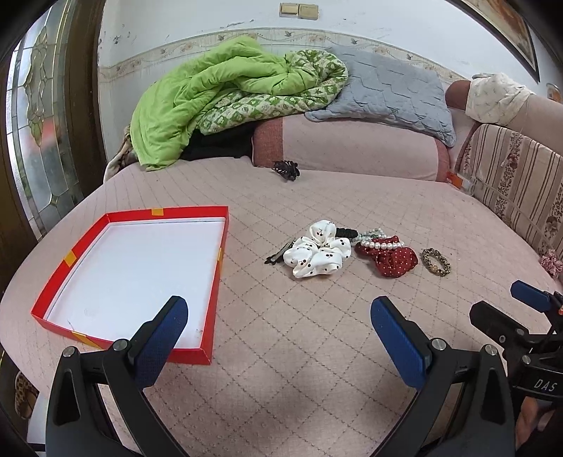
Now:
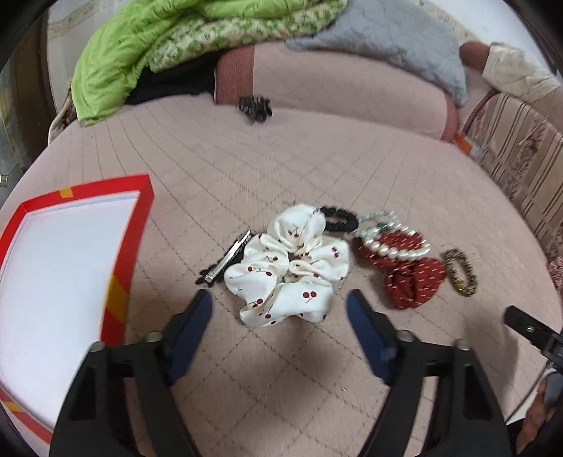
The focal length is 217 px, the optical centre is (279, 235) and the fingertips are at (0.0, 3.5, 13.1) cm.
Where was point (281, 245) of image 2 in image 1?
[313, 241]
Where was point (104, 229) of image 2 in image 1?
[197, 236]
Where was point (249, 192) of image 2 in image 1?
[290, 222]
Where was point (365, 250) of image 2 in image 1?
[362, 247]
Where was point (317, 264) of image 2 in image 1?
[333, 249]
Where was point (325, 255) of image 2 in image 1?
[336, 244]
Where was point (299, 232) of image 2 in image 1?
[323, 233]
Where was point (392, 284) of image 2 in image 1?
[378, 262]
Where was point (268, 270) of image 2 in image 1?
[307, 248]
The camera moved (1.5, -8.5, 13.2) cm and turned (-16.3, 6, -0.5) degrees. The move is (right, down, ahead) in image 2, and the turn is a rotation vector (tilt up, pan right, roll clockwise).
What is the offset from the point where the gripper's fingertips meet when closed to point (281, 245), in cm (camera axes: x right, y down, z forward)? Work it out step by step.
Same point in image 1: (313, 241)
Lens distortion: small
Without the rotation = (313, 241) rotated by (16.3, -6, 0.5) degrees = (291, 178)
Shift in y = 178 - 245 = -67 px
Pixels from centre = 178 - 235 = -57 px
Depth = (focal length * move down - pixels from centre * move ahead) / shift = (217 * (-8.5) - (-57) * 13.2) / (-67) = (-1844.5 - (-752.4)) / (-67) = -1092.1 / (-67) = 16.3 cm
Right of the camera = (x - centre x) * depth / focal length = (281 - 279) * 16.3 / 217 = 0.2 cm
Down from the camera = (y - centre y) * depth / focal length = (245 - 235) * 16.3 / 217 = 0.8 cm
Offset = (right, down, depth) - fingertips = (0.2, 0.8, 16.3) - (0.0, 3.5, 13.1) = (0.2, -2.7, 3.2) cm
Between the fingers? no
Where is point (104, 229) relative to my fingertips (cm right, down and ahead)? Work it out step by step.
Same point in image 1: (197, 236)
Lens distortion: too large to triangulate
Depth: about 17.0 cm
Right of the camera: about -18.2 cm
Down from the camera: about -0.7 cm
Offset = (right, down, depth) - fingertips = (-18.2, -0.7, 17.0) - (0.0, 3.5, 13.1) = (-18.2, -4.2, 3.9) cm
Between the fingers? no
